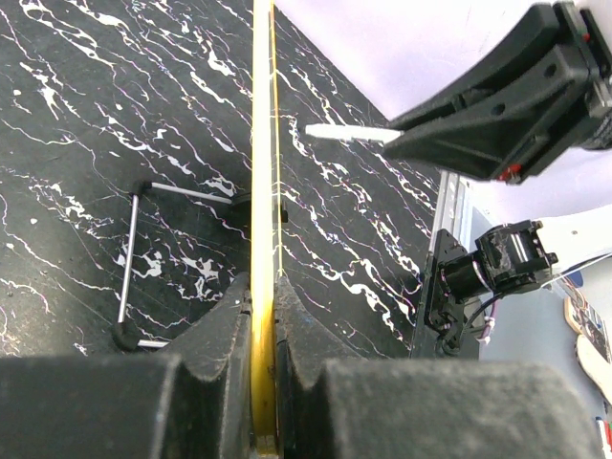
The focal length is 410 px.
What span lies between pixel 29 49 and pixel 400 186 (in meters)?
0.536

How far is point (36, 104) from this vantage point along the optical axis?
34.8cm

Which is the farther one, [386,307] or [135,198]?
[386,307]

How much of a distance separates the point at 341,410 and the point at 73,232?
1.148ft

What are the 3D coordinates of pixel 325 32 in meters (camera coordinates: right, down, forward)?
(0.033, -0.344, 0.726)

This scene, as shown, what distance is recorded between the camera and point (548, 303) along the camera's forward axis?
2.851 ft

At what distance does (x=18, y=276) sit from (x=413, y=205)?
1.864 ft

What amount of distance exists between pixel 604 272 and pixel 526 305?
46.0cm

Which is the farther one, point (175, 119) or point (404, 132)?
point (175, 119)

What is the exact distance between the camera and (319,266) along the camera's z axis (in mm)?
492

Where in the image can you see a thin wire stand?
[129, 268]

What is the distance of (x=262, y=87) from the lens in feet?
0.500

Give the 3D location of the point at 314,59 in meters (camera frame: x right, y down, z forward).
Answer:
(0.012, -0.283, 0.694)

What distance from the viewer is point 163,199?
39.2 cm

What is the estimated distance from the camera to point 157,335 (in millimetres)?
332

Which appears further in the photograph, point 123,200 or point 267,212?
point 123,200

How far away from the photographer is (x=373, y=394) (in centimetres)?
3.2

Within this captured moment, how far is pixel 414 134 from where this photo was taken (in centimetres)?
29.0
